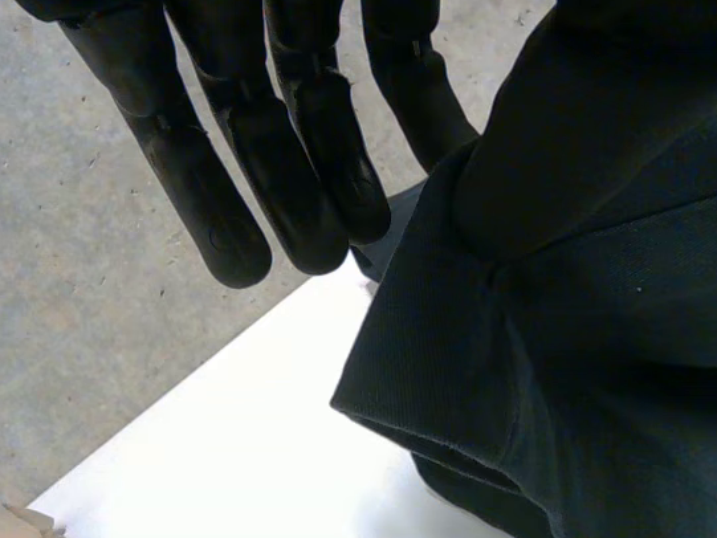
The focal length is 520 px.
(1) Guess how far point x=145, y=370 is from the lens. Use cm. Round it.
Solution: 63 centimeters
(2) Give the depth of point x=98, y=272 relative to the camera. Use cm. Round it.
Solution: 60 centimeters
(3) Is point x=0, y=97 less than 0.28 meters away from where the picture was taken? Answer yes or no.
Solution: no
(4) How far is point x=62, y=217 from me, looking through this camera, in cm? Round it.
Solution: 58 centimeters
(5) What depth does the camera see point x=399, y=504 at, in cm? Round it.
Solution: 25 centimeters
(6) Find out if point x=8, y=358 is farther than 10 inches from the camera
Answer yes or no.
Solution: yes
